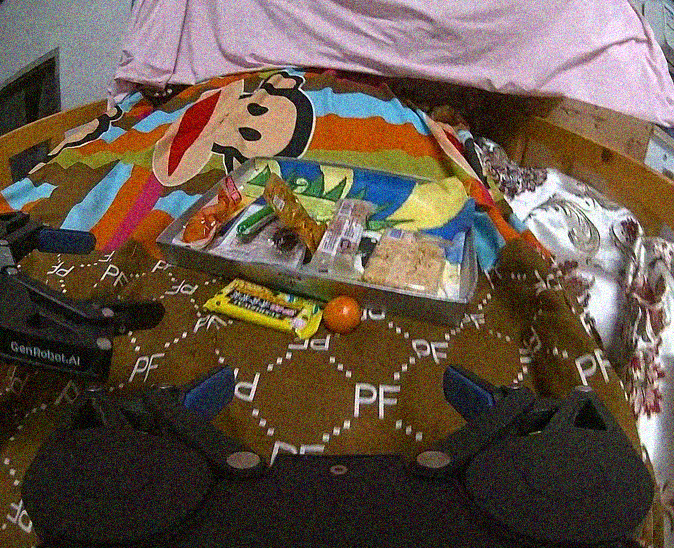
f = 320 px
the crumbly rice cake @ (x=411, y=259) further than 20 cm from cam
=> yes
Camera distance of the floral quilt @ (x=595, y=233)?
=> The floral quilt @ (x=595, y=233) sits about 31.8 cm away.
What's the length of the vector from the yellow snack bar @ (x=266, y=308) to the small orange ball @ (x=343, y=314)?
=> Just about 7.1 cm.
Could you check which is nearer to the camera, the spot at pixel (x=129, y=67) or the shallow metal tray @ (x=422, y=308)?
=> Looks like the shallow metal tray @ (x=422, y=308).
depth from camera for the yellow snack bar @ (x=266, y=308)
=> Around 29.2 cm.
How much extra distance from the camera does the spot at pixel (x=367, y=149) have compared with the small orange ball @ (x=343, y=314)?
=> Just about 26.2 cm.
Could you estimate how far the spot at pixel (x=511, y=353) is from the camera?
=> I'd estimate 25.0 cm.
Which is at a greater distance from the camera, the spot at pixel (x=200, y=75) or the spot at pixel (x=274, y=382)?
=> I'd go with the spot at pixel (x=200, y=75).
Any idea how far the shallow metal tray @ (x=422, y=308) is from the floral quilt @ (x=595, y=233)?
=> About 27.5 cm.
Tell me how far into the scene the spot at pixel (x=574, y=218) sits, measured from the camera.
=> Somewhere near 34.0 cm.
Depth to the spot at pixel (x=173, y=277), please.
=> It's roughly 34.2 cm from the lens.
